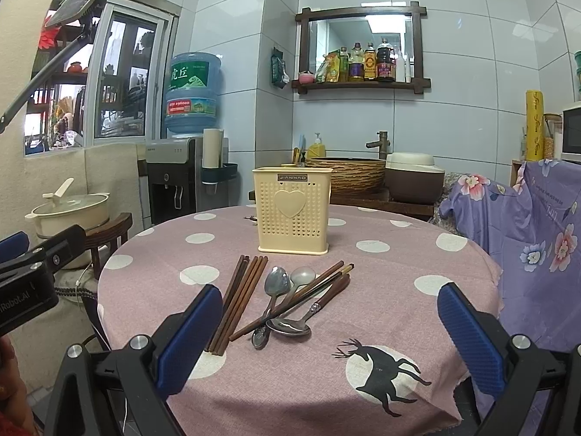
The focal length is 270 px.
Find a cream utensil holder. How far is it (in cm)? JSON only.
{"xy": [292, 198], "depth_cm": 47.4}
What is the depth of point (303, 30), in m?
1.37
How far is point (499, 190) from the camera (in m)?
0.88
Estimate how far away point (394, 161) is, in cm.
97.5
